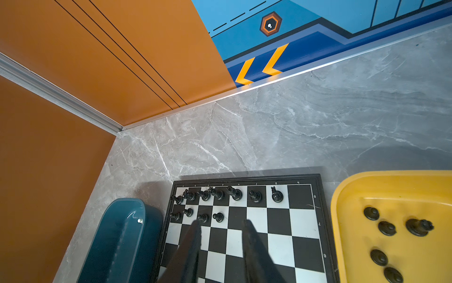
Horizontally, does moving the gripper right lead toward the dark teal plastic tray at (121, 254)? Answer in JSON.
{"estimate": false}

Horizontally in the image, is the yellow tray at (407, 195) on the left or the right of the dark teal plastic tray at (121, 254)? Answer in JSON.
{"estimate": "right"}

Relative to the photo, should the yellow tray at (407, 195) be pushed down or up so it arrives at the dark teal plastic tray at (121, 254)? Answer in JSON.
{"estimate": "down"}

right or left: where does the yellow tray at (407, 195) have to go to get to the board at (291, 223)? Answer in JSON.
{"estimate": "left"}

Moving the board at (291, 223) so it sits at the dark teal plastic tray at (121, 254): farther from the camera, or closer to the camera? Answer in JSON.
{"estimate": "farther"}

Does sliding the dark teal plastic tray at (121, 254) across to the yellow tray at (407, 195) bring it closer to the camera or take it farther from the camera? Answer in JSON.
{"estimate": "closer"}

